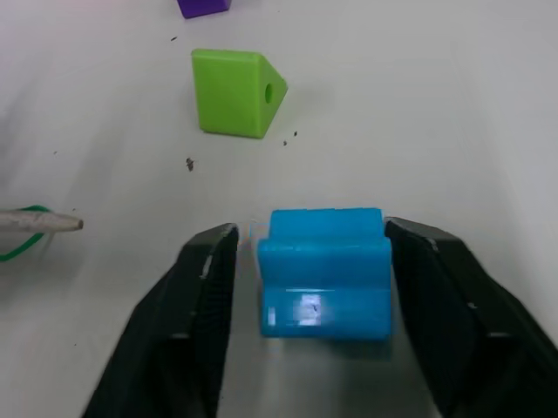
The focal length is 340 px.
(1) Let me know the depth of the spot at pixel x=459, y=269. Report lengths in cm.
Solution: About 7.1 cm
(2) How far does the spot at pixel x=536, y=213 lie from the point of view of this shot, in cm?
Solution: About 9.7 cm
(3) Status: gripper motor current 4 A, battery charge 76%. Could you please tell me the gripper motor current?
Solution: The gripper motor current is 4 A.
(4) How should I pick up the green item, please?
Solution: Grip it gently by opposite sides
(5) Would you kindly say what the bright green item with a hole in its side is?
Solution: A green toy block
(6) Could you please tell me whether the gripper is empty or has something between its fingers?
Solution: Something is between its fingers
